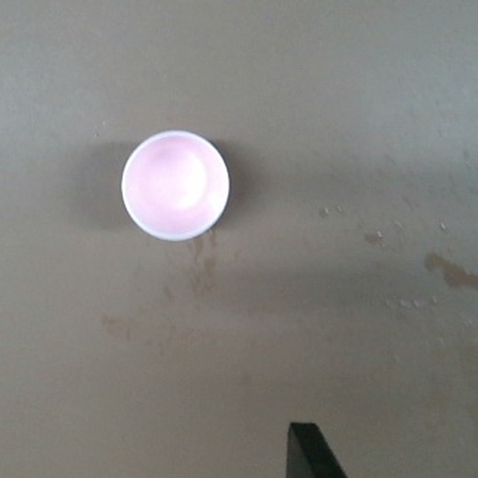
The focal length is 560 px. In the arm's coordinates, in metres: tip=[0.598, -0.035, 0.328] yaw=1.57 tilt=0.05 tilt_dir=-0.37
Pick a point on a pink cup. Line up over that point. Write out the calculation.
Pink cup: at (175, 176)
Spot straight below the gripper: (154, 261)
Error right in the image ≈ 0.019 m
Error up in the image ≈ 0.074 m
Image right, in the arm's axes = (cos(yaw), sin(yaw)) = (cos(1.57), sin(1.57)) = (0.001, 1.000)
Image up, in the arm's axes = (-sin(yaw), cos(yaw)) = (-1.000, 0.001)
Move = error right * image right + error up * image up = 0.019 * (0.001, 1.000) + 0.074 * (-1.000, 0.001) = (-0.074, 0.019) m
Target = tip + move = (0.598, -0.035) + (-0.074, 0.019) = (0.524, -0.016) m
Distance to move = sqrt((-0.074)^2 + 0.019^2) = 0.076 m
Lined up already (within 0.02 m)? 0.076 >= 0.02, so no
